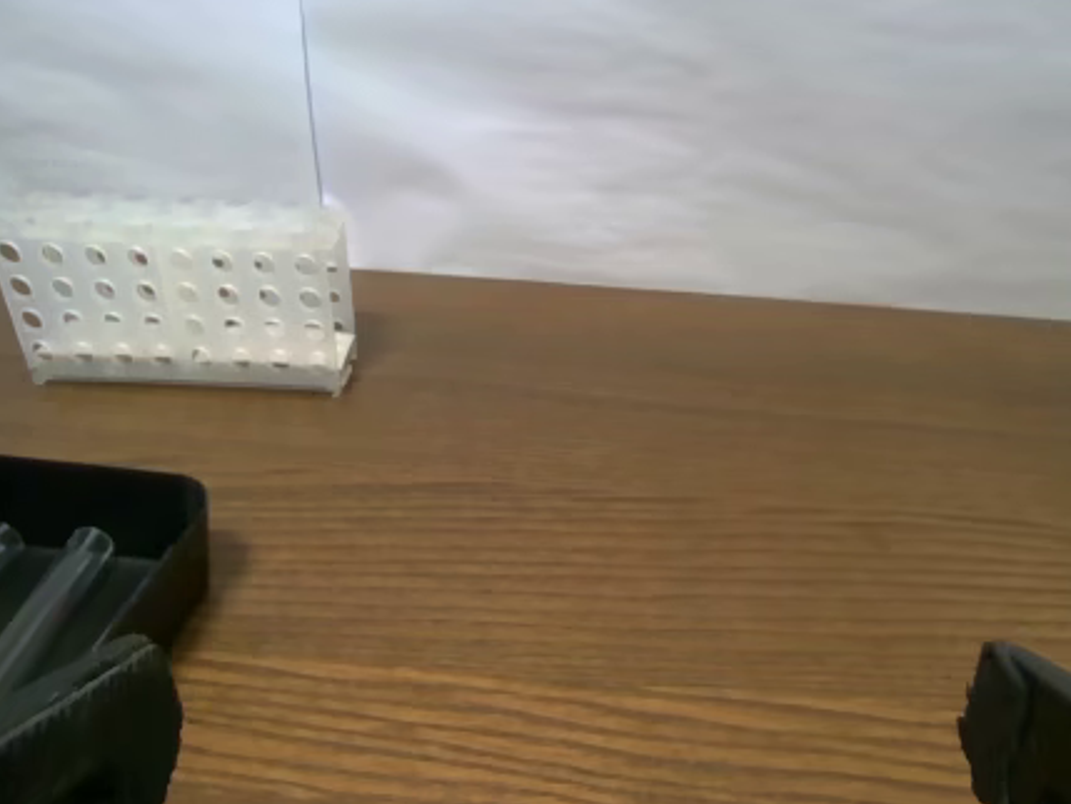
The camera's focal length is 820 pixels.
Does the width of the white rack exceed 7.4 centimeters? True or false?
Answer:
true
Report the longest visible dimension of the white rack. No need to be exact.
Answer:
18 centimeters
